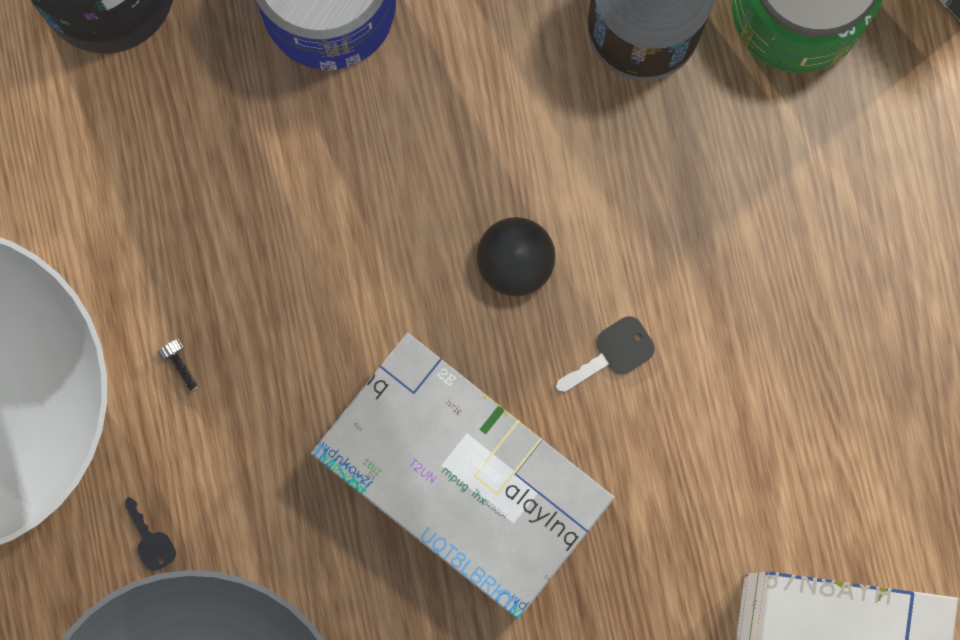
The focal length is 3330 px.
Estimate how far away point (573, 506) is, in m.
1.74
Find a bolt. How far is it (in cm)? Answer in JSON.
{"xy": [178, 363], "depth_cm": 180.3}
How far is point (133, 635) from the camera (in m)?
1.78
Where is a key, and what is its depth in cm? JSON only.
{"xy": [615, 352], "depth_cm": 181.0}
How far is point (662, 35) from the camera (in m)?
1.69
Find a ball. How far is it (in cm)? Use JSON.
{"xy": [516, 256], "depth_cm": 177.5}
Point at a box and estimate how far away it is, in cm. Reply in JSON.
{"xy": [462, 475], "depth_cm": 173.7}
